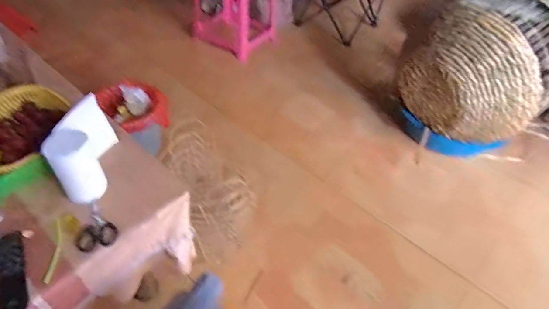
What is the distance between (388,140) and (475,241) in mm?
548

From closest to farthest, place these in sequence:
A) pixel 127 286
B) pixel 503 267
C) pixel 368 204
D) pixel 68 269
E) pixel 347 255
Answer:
pixel 68 269 → pixel 127 286 → pixel 347 255 → pixel 368 204 → pixel 503 267

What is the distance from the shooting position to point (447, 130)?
1.296 m

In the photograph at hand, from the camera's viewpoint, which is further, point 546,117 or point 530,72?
point 546,117

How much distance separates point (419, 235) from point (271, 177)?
0.584 metres

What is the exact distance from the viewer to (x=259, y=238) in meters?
1.151

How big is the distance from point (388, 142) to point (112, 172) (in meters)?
1.063

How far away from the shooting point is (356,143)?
145.2 centimetres

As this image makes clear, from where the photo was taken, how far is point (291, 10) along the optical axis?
221.5 cm

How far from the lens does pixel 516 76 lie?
1070 mm

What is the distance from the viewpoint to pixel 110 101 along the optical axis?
1.231 m

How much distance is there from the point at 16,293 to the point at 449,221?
110.9 cm

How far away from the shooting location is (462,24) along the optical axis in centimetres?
113.5

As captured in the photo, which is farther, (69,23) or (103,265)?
(69,23)

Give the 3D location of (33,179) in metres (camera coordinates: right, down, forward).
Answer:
(-0.450, 0.046, 0.629)

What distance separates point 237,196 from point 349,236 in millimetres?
456

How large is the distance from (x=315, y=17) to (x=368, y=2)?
33.4cm

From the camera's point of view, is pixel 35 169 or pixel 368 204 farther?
pixel 368 204

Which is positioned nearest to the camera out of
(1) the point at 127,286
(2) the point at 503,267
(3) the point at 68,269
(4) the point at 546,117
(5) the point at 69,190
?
(3) the point at 68,269

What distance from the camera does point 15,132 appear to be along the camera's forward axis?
703 mm

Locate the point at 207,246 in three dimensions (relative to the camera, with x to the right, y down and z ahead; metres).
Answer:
(-0.199, 0.276, 1.016)

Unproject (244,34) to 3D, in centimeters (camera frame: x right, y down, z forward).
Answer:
(-16.0, -63.4, 178.7)

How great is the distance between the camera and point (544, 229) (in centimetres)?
139.9
